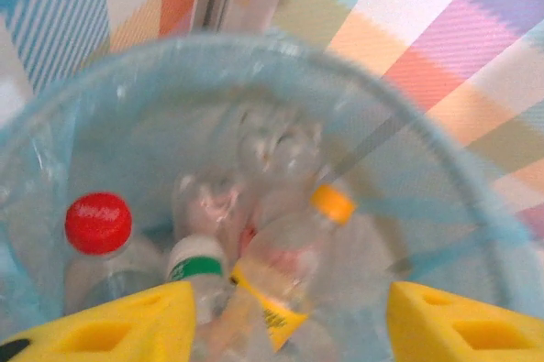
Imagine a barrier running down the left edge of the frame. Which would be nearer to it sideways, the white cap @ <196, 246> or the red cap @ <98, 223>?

The red cap

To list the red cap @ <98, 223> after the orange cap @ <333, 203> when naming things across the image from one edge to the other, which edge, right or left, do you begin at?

Right

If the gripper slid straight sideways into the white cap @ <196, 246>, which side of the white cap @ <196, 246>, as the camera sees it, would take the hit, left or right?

Right

